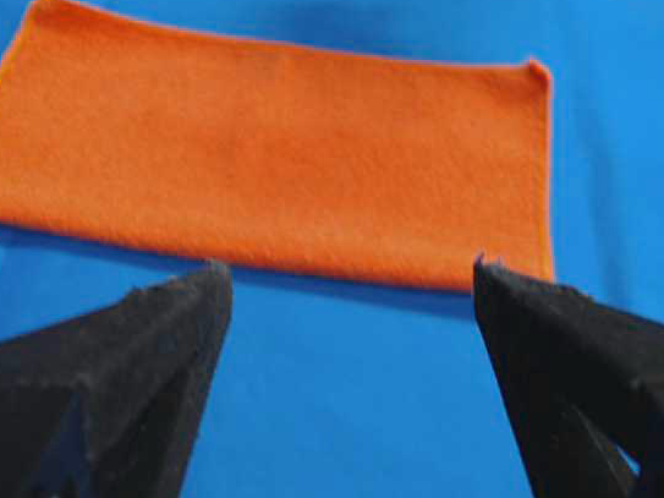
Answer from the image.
Query: What depth does the camera see the surface at 547,354 at?
Result: ~4.5 inches
Query: Find the depth of the surface at 517,181.
Result: ~15.2 inches
Query: Of the two, the surface at 662,256 and the surface at 245,34, which is closest to the camera?
Result: The surface at 662,256
Query: depth of the surface at 409,250
Result: ~13.9 inches
Query: Distance of the surface at 662,256 relative to the surface at 212,175?
Result: ~8.6 inches
Query: Which is the more distant of the surface at 212,175 and the surface at 339,378?
Result: The surface at 212,175
